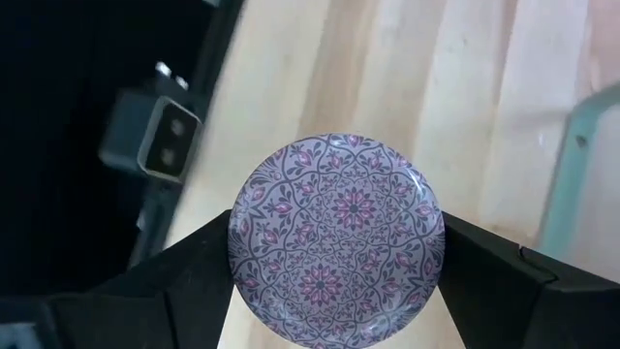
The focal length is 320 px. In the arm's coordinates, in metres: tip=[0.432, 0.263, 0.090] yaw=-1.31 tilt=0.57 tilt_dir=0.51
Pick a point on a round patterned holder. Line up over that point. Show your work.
Round patterned holder: at (337, 237)
Spot straight below the gripper: (338, 227)
Offset right in the image ≈ 0.000 m
Offset up in the image ≈ -0.003 m
Image right, in the arm's axes = (cos(yaw), sin(yaw)) = (cos(-1.31), sin(-1.31)) = (0.258, -0.966)
Image up, in the arm's axes = (-sin(yaw), cos(yaw)) = (0.966, 0.258)
Move = offset right × image right + offset up × image up = 0.000 × (0.258, -0.966) + (-0.003) × (0.966, 0.258) = (-0.003, -0.001) m
Goal = tip + move = (0.432, 0.263) + (-0.003, -0.001) = (0.429, 0.262) m
Distance to move = √((-0.003)² + (-0.001)²) = 0.003 m
Lined up before the move (within 0.02 m)? 0.003 < 0.02, so yes
